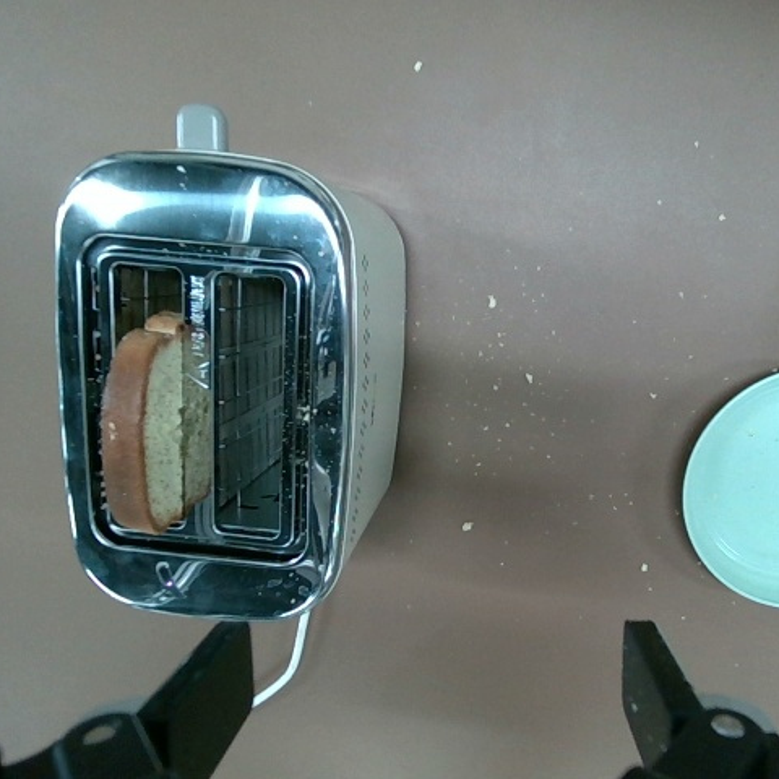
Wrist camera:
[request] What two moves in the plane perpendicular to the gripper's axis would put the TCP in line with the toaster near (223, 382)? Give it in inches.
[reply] To center the toaster near (223, 382) on the tool axis, the gripper moves 4.9 inches left and 2.2 inches up.
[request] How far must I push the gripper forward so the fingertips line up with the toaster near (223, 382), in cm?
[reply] To be level with the toaster near (223, 382), the gripper must still advance 17.2 centimeters.
